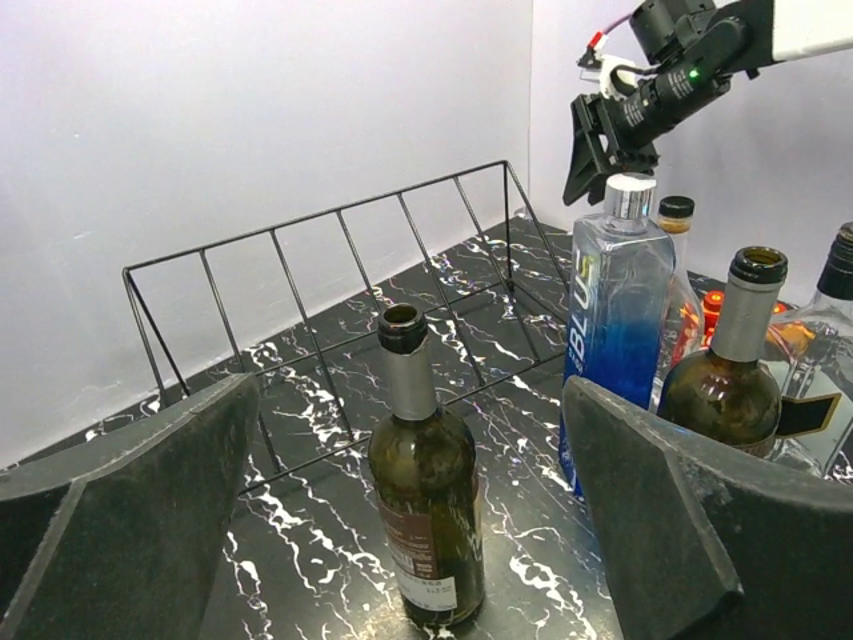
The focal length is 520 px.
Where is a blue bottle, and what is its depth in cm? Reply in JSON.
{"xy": [623, 263], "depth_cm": 36.8}
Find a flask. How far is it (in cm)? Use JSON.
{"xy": [683, 319], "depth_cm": 49.3}
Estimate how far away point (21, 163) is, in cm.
55.2
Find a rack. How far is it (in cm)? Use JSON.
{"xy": [140, 307], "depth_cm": 68.4}
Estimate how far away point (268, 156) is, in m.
0.718
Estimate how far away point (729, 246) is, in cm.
78.1
